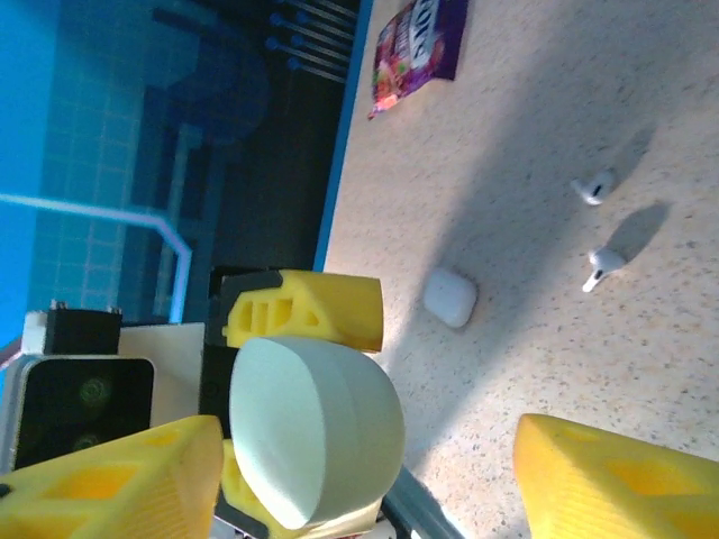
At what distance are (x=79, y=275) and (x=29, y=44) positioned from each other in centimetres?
31.1

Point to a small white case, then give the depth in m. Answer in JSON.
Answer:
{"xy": [451, 297], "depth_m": 0.393}

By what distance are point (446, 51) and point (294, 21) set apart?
366mm

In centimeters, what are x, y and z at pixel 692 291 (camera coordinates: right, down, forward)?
(18.1, 0.9, 23.7)

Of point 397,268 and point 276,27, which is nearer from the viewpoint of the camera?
point 397,268

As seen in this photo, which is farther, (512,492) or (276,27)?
(276,27)

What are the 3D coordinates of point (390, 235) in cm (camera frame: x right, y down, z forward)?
(3.6, -4.7, 53.8)

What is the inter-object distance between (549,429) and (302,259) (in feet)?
2.35

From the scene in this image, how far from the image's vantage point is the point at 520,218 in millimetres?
355

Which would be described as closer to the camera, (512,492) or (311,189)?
(512,492)

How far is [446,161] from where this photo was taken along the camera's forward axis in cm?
45.5

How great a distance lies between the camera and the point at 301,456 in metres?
0.10

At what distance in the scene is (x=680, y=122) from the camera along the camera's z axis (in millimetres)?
254

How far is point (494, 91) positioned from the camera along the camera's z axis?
40.2 centimetres

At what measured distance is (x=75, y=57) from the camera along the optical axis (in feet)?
1.95

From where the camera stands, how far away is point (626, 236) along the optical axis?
0.27 m

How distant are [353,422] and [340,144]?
0.69m

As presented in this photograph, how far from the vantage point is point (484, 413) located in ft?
1.19
